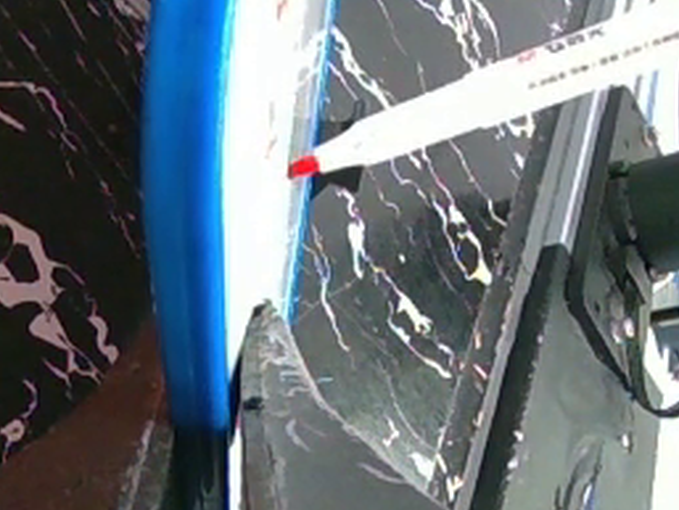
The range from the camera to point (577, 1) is 25.6 inches.
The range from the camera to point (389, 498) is 3.6 inches.
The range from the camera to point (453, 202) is 17.5 inches.
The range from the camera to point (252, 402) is 4.6 inches.
